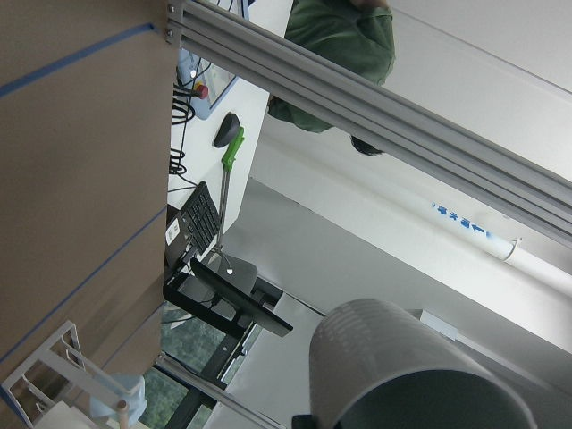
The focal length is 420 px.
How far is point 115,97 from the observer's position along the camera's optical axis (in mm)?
521

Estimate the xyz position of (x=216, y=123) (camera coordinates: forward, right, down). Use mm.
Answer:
(1148, -192, -257)

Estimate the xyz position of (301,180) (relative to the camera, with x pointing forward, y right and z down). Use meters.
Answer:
(2.568, 0.094, -0.222)

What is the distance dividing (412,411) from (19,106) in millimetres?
423

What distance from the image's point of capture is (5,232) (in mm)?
467

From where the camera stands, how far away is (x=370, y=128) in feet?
1.61

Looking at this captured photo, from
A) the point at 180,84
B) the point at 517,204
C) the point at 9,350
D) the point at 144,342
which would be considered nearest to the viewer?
the point at 517,204

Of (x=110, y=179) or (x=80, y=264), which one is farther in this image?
(x=80, y=264)

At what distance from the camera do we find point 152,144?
666 millimetres

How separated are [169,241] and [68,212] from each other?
527 mm

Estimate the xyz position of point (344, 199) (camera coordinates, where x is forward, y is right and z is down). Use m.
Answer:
(2.556, 0.357, -0.106)

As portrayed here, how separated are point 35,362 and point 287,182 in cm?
197.0

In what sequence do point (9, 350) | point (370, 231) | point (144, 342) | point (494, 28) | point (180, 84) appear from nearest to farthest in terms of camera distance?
point (9, 350)
point (180, 84)
point (144, 342)
point (494, 28)
point (370, 231)

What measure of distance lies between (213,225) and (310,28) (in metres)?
0.82

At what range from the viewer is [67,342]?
748 mm

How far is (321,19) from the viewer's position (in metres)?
1.52

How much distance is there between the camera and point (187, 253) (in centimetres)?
132.4

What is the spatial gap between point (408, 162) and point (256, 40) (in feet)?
0.75

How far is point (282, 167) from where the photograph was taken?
2.60m

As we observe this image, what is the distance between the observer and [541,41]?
6.576 ft

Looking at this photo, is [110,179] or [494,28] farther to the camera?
[494,28]

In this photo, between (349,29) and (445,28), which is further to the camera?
(445,28)

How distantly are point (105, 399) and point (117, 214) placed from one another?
287 mm
